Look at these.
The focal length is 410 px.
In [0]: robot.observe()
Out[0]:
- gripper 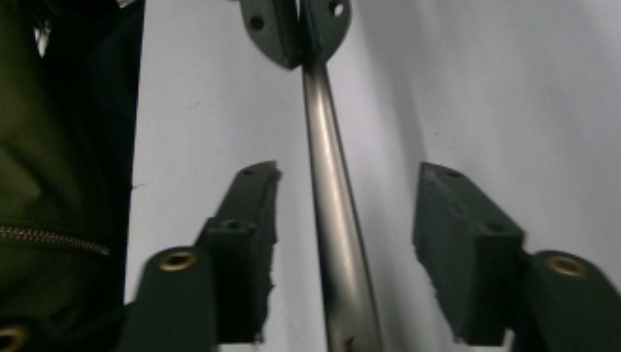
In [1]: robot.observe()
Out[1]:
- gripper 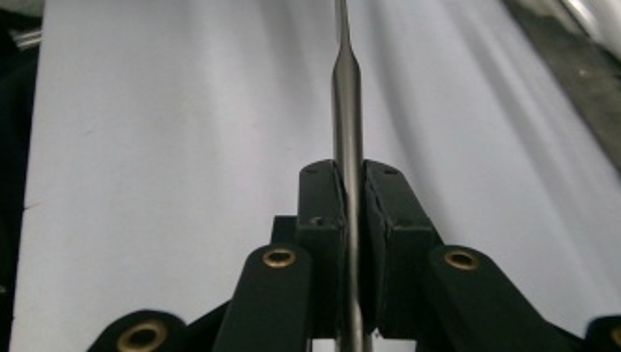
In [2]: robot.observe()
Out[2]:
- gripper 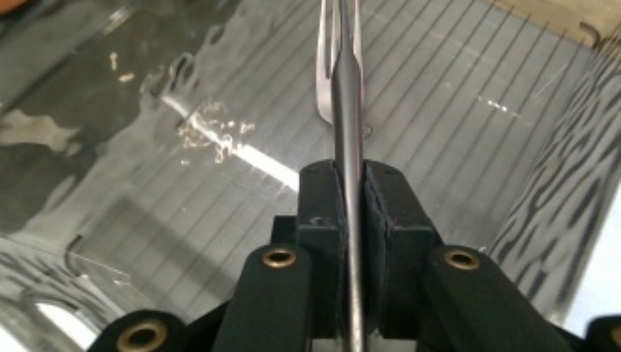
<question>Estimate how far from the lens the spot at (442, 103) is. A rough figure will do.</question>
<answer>21 centimeters</answer>
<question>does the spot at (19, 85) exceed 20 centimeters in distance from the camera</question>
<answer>no</answer>
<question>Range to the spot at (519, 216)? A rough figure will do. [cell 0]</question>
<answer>14 centimeters</answer>
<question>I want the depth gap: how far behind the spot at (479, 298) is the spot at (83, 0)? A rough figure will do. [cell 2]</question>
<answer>8 centimeters</answer>
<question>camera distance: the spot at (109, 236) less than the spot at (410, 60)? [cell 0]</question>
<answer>no</answer>
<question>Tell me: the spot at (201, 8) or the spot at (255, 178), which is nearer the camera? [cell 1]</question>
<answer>the spot at (255, 178)</answer>
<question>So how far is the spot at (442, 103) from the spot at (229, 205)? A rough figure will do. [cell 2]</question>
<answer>12 centimeters</answer>
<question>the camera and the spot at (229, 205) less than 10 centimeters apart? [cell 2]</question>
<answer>no</answer>
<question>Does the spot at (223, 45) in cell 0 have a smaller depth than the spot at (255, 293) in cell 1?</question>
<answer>no</answer>
